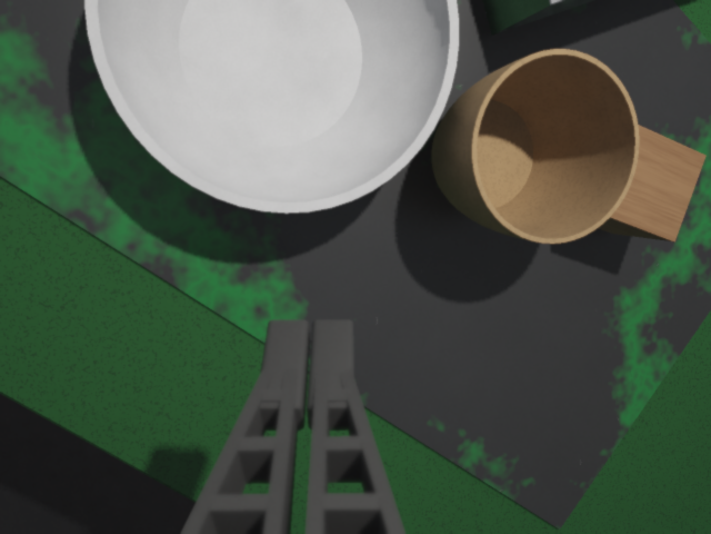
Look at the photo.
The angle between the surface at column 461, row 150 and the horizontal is 89 deg.
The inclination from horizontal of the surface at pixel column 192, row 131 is 53 deg.
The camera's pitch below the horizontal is 73 deg.
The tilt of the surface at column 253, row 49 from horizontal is 0 deg.
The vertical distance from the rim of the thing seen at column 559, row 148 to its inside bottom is 0.07 meters.
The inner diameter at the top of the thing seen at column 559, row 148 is 0.08 meters.
